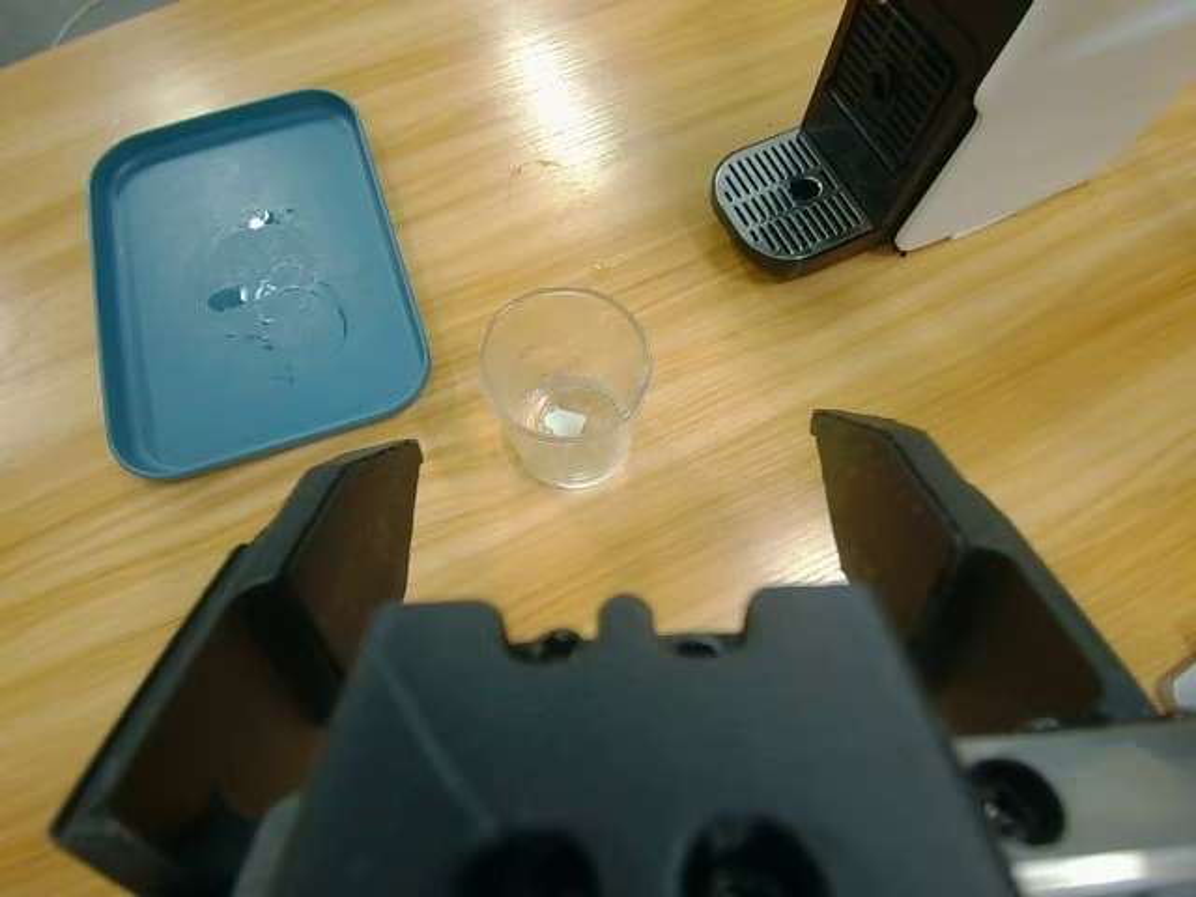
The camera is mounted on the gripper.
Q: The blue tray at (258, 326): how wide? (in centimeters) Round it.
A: 17
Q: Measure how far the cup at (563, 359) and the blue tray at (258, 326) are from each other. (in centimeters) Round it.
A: 18
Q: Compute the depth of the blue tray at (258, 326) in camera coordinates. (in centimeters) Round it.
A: 32
